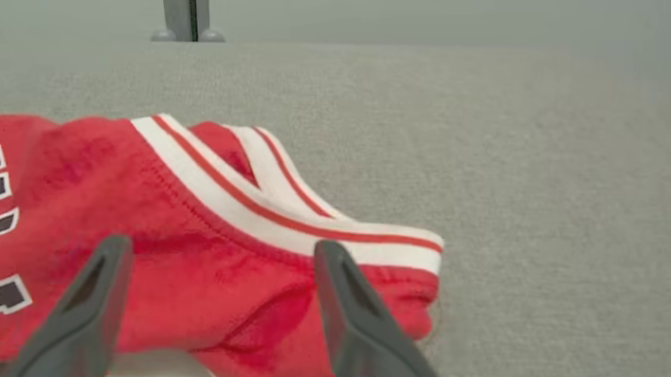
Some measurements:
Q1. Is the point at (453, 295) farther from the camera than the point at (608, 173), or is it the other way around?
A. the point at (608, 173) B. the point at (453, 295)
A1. A.

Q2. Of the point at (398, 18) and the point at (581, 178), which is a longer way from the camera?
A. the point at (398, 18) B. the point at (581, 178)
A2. A.

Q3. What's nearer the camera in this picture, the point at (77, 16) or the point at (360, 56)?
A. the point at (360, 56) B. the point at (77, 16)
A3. A.

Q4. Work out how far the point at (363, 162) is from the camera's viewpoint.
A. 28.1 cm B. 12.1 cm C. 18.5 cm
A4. A.

